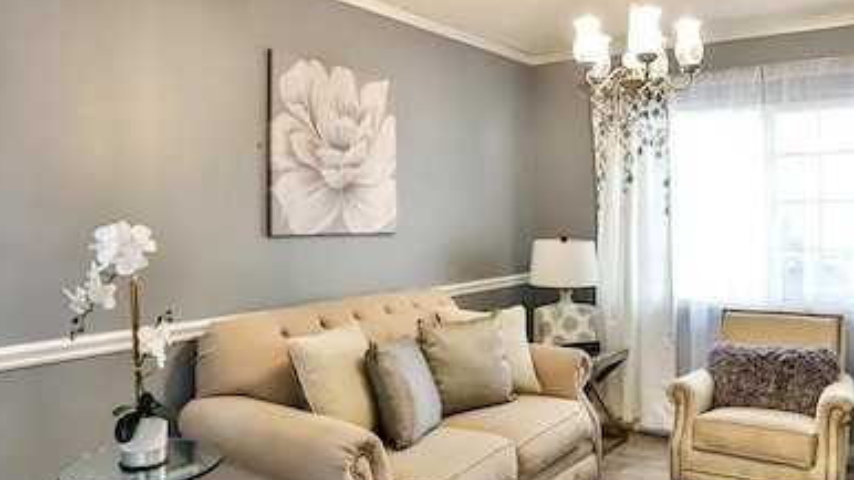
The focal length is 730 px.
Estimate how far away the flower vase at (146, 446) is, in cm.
214.8
